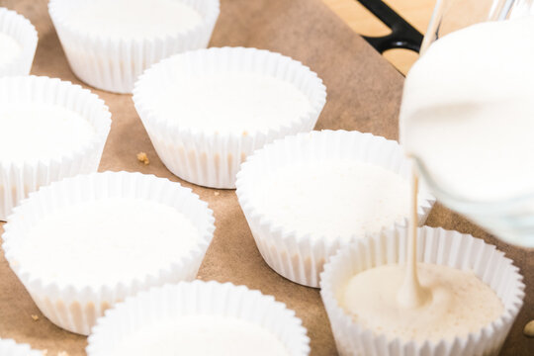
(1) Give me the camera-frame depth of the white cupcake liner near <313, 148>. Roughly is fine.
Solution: approx. 0.47 metres
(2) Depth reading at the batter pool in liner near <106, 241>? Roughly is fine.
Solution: approx. 0.43 metres
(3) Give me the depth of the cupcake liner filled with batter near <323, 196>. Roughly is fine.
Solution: approx. 0.45 metres
